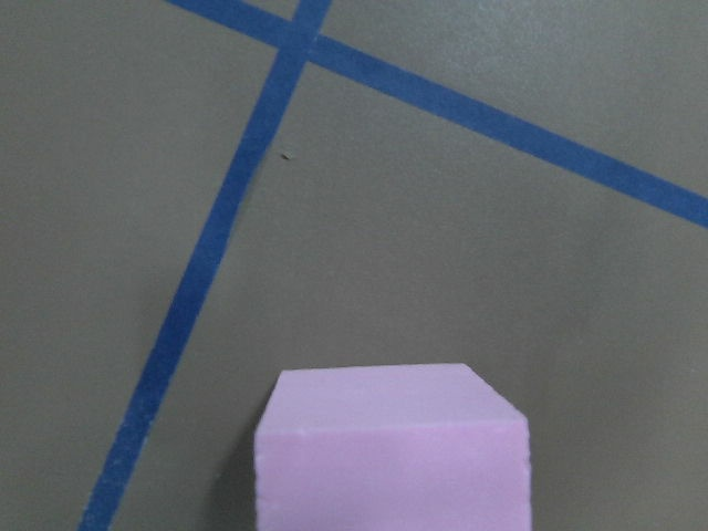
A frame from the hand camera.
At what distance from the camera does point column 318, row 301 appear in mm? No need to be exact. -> about 174mm
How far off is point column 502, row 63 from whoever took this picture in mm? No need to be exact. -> about 176mm
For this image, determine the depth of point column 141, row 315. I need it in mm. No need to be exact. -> about 171mm
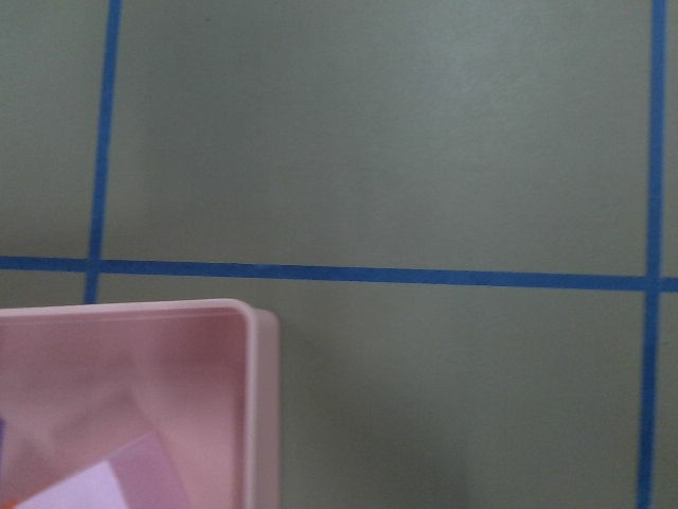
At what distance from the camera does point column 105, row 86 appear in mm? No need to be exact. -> about 373mm
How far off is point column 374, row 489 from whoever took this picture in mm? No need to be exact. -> about 338mm
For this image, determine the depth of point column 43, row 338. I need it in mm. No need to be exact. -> about 358mm
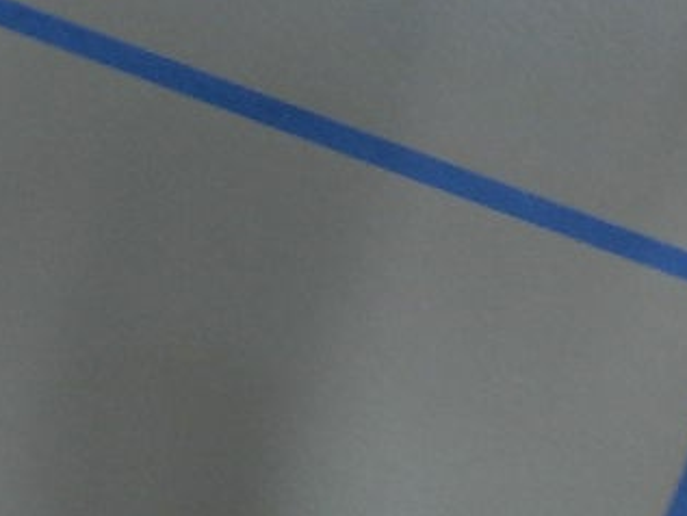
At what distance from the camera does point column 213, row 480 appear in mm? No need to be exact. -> about 356mm
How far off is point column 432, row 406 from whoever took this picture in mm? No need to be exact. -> about 355mm
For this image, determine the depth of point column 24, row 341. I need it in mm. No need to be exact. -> about 358mm
